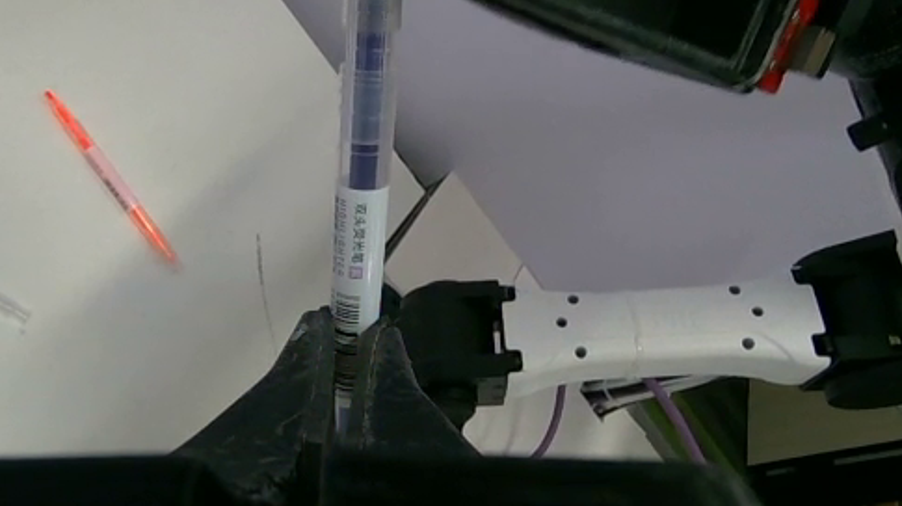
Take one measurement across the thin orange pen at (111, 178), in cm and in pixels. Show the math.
True size ≈ 13.8 cm
Endpoints: (46, 91), (174, 262)
Apparent size = sqrt((174 - 46)^2 + (262 - 91)^2) = 214 px
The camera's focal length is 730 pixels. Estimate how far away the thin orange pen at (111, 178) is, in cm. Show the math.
Distance = focal length * true size / apparent size = 730 * 13.8 / 214 = 47.1 cm
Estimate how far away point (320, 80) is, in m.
0.683
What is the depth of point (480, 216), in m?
0.781
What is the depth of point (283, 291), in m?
0.557
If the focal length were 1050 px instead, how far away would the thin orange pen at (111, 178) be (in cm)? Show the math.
Distance = focal length * true size / apparent size = 1050 * 13.8 / 214 = 67.7 cm
